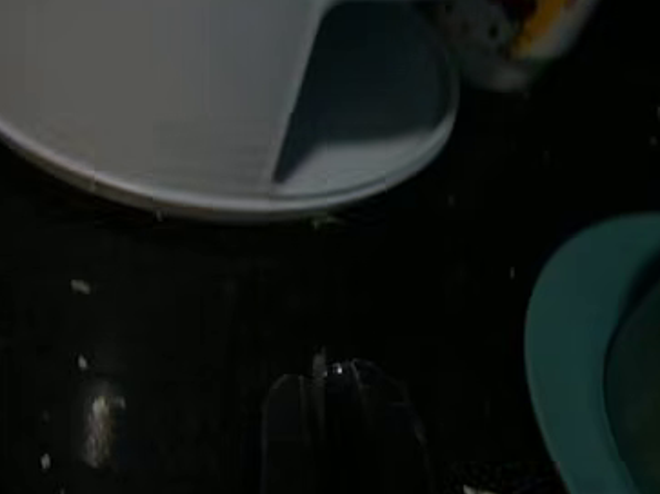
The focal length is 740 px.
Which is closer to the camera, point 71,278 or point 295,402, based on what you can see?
point 295,402

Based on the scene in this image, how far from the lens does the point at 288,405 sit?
9.1 cm

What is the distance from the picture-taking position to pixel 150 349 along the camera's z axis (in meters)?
0.237

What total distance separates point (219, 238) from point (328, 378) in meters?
0.188

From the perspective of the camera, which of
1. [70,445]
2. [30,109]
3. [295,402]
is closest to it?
[295,402]

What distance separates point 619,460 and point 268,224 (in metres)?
0.151

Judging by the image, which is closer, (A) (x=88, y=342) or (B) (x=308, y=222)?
(A) (x=88, y=342)

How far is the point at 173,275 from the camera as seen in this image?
26.1 cm

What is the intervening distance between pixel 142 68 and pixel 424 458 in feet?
0.627

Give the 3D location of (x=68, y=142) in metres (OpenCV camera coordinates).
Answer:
(-0.094, -0.038, 0.265)

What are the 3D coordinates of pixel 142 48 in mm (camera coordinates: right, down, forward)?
(-59, -62, 234)

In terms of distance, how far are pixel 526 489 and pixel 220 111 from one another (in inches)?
6.25

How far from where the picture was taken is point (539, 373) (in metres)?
0.260

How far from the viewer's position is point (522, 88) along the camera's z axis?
42.3 cm

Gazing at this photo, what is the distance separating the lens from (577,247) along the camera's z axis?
310 millimetres

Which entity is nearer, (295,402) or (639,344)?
(295,402)

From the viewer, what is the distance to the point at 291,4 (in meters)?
0.224

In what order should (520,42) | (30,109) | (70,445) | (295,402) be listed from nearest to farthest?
(295,402)
(70,445)
(30,109)
(520,42)

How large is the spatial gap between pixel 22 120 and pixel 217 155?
2.95 inches

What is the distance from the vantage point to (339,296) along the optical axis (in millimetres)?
278

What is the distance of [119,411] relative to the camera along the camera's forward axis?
0.218 metres

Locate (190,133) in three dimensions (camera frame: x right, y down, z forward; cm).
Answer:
(-4.8, -3.9, 25.3)

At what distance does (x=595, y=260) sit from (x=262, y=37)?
16.5 centimetres
